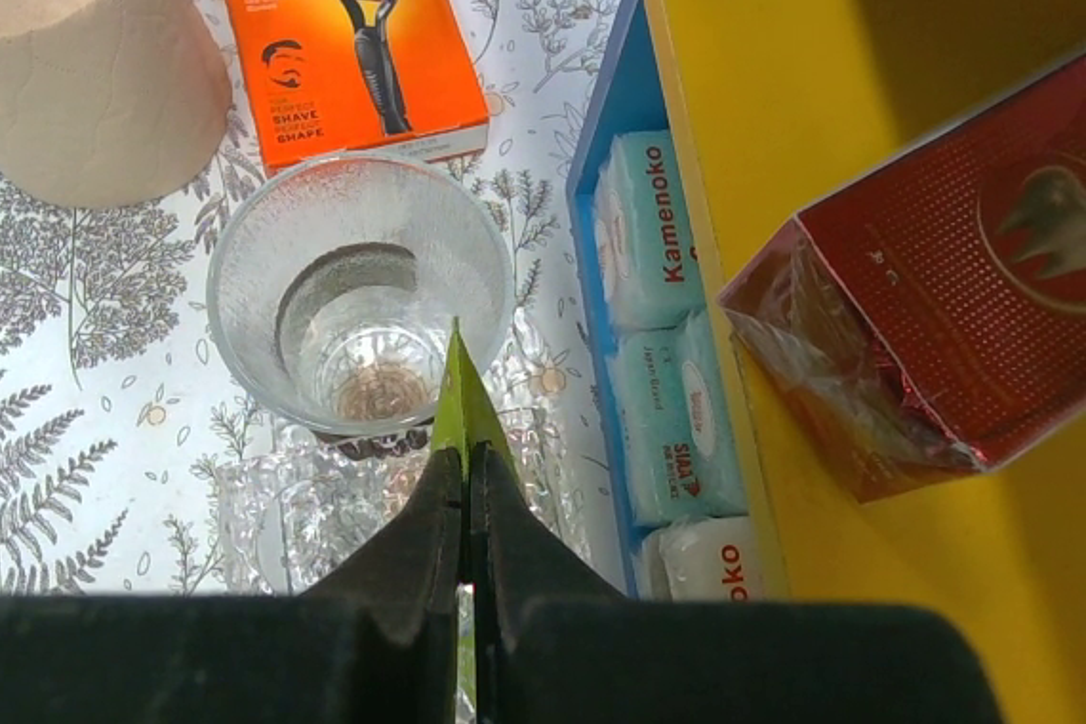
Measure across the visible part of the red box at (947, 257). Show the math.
True span ≈ 5.5 cm
Opposite edges: (890, 160), (1049, 432)
Apparent span = √((1049 − 890)² + (432 − 160)²) = 315 px
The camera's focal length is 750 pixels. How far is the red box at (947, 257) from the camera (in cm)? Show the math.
Distance from the camera = focal length × true span ÷ apparent span = 750 × 5.5 ÷ 315 = 13.1 cm
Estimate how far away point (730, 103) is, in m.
0.19
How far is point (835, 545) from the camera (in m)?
0.16
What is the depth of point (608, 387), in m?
0.30
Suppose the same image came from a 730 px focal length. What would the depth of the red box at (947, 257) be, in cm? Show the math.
Distance from the camera = focal length × true span ÷ apparent span = 730 × 5.5 ÷ 315 = 12.7 cm
